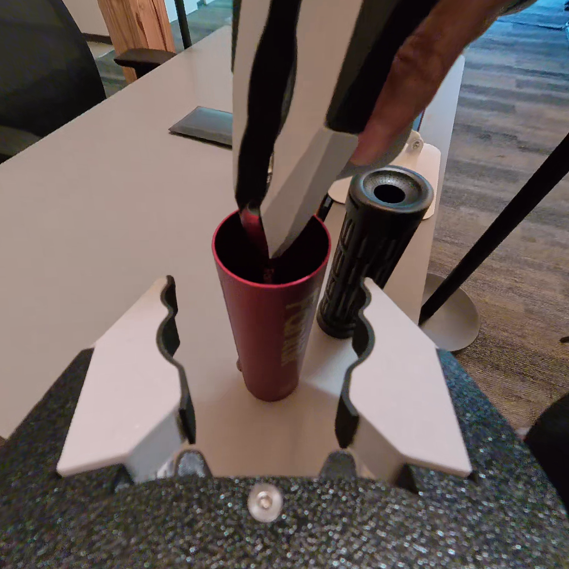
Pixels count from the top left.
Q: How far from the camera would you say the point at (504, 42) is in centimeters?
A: 325.6
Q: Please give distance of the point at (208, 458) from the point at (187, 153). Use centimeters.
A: 52.3
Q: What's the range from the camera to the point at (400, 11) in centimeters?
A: 6.9
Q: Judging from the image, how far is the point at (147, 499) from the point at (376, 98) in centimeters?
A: 11.0
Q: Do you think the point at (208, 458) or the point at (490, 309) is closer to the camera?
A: point at (208, 458)
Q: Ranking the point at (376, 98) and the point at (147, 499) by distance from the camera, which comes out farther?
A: point at (376, 98)
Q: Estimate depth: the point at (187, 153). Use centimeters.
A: 55.5
